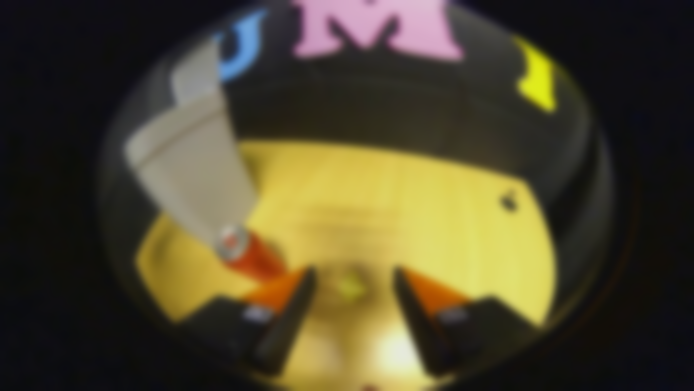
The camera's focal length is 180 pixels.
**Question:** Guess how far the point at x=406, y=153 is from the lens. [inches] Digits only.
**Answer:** 20.6

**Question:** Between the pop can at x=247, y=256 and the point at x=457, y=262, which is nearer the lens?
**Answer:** pop can at x=247, y=256

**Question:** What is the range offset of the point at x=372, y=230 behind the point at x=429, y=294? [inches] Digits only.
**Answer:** 9.8

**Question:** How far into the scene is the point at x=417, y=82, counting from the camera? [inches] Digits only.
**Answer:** 12.4

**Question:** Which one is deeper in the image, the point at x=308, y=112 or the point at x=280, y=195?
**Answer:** point at x=308, y=112

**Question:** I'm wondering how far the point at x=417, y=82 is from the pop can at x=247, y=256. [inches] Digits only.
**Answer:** 20.7

